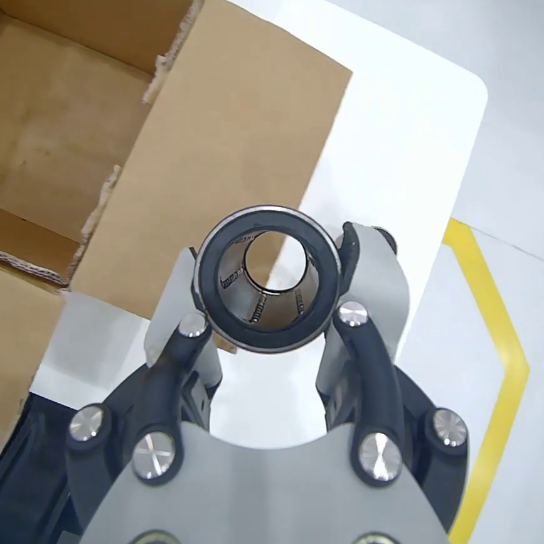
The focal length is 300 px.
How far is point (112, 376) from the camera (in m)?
0.341
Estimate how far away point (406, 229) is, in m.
0.383
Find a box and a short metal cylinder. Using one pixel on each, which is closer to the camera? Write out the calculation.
Box: pixel (82, 110), depth ≈ 34.0 cm
Short metal cylinder: pixel (233, 297), depth ≈ 10.8 cm
Depths: 10.8 < 34.0
Closer: short metal cylinder
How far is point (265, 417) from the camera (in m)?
0.358
